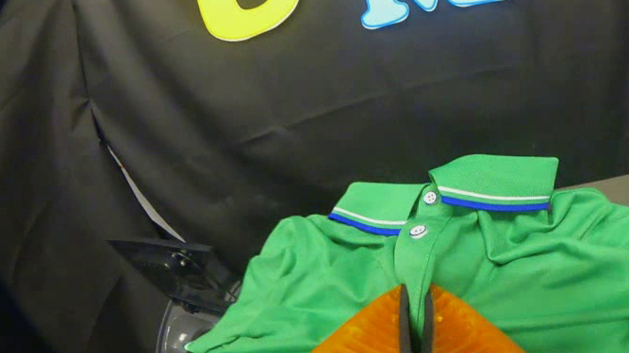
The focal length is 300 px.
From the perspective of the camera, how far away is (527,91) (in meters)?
0.527

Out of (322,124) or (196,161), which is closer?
(322,124)

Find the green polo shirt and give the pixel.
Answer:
(564, 279)

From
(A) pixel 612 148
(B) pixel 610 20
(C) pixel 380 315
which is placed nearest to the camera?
(C) pixel 380 315

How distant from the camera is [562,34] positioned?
1.370 feet

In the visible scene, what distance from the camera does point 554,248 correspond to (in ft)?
0.441

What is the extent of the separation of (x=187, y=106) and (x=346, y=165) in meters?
0.484

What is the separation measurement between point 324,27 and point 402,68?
21.3 centimetres

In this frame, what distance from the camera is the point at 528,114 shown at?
0.555m

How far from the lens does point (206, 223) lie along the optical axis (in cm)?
93.8

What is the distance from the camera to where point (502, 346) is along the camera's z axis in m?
0.077

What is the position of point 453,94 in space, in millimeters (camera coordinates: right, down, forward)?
(300, -211, 601)

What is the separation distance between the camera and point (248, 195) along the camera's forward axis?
874 millimetres

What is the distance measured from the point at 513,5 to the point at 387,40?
11.66 inches

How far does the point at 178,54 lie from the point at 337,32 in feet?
1.464

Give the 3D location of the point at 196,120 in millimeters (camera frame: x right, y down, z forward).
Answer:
(-341, -160, 789)

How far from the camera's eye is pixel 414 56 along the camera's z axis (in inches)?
23.15

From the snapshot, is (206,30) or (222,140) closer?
(206,30)
